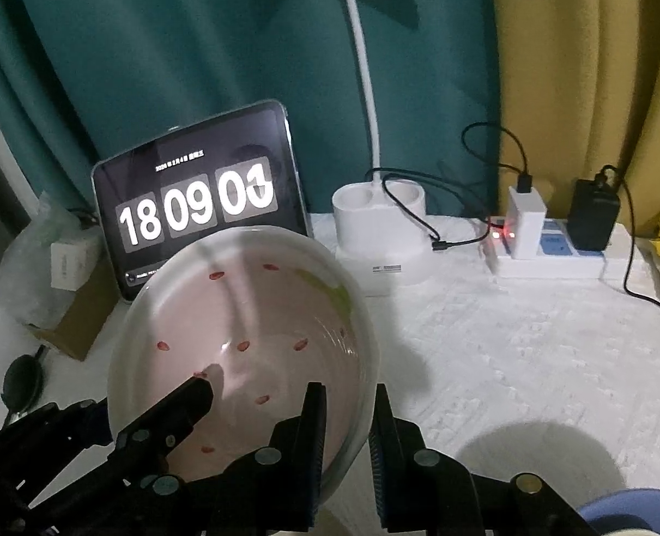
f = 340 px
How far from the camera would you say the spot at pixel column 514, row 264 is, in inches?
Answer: 11.5 inches.
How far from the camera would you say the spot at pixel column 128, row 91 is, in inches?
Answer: 12.5 inches.
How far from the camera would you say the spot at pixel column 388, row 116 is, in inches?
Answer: 12.4 inches.
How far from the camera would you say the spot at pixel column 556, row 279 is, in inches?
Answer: 11.3 inches.
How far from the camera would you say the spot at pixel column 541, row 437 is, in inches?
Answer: 7.3 inches.
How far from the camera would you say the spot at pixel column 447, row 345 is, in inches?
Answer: 10.4 inches.
